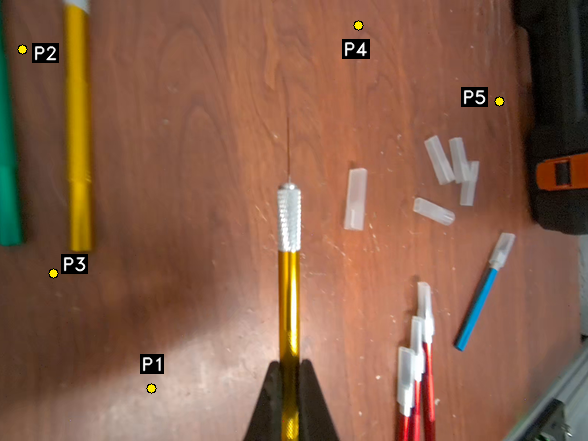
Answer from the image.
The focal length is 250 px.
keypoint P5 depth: 298 mm
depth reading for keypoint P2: 98 mm
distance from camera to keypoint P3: 102 mm
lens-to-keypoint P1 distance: 118 mm
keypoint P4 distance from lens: 190 mm
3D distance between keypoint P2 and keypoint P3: 84 mm
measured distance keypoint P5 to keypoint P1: 416 mm
